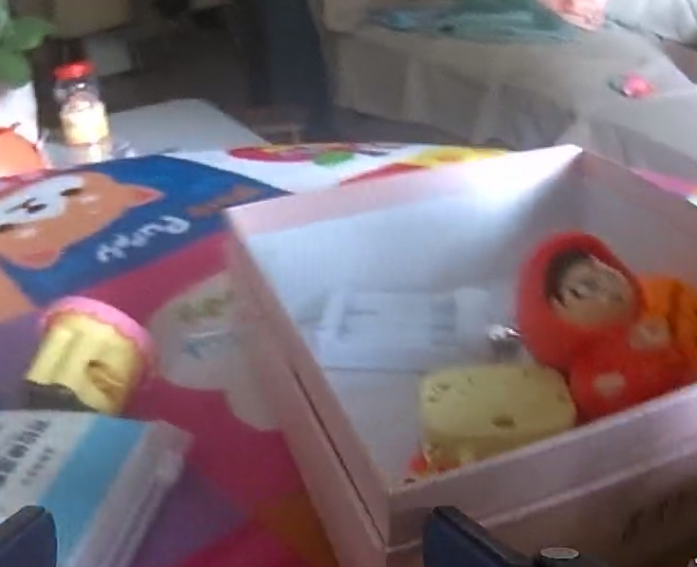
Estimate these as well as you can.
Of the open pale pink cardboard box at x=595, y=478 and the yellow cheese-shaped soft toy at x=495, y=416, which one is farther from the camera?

The yellow cheese-shaped soft toy.

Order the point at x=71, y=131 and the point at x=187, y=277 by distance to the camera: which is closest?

The point at x=187, y=277.

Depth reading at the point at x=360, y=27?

Approximately 1862 mm.

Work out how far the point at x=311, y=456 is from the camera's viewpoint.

Approximately 225 mm.

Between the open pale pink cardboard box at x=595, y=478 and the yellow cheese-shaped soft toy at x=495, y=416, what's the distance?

Approximately 67 mm.

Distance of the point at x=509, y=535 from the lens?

Approximately 169 mm.

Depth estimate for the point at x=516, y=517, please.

Approximately 167 mm.

